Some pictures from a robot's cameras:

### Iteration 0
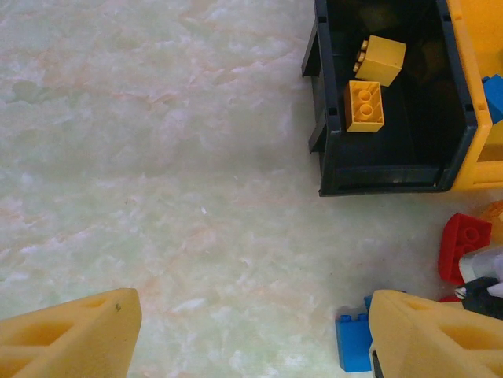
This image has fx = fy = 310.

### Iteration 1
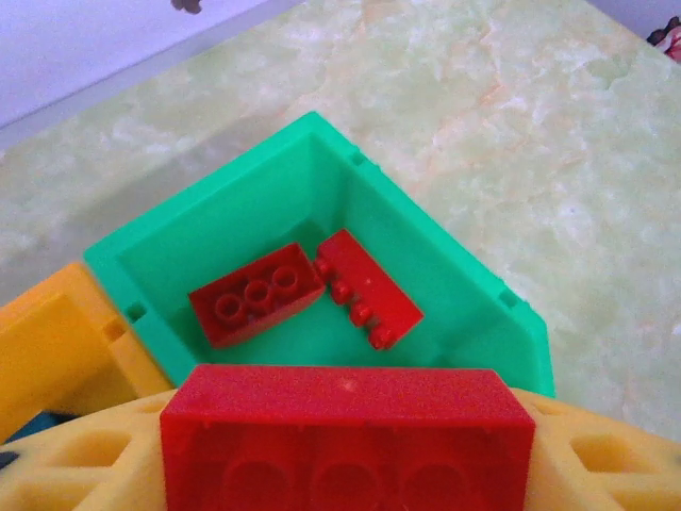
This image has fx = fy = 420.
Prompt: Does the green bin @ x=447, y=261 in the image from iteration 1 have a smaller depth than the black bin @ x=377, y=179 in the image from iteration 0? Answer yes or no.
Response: Yes.


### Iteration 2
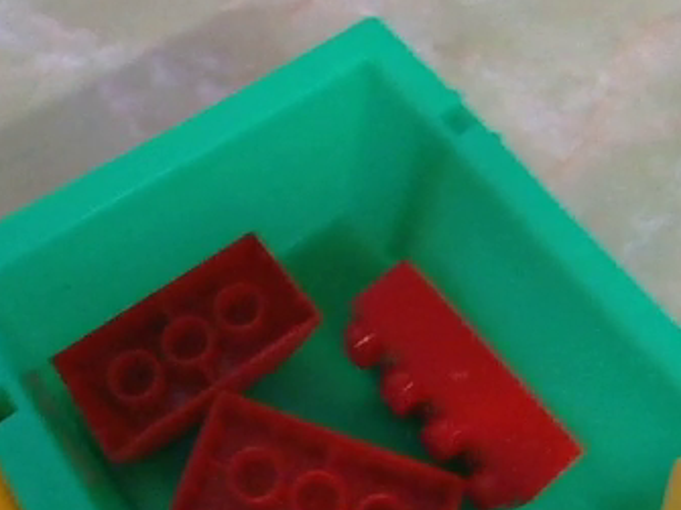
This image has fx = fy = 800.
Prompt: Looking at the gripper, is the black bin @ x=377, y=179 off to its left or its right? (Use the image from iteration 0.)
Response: Right.

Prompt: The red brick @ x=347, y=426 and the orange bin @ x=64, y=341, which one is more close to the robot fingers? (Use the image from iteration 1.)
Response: The red brick.

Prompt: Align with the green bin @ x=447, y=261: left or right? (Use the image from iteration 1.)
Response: Right.

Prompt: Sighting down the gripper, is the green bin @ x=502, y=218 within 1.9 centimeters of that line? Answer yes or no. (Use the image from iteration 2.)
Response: No.

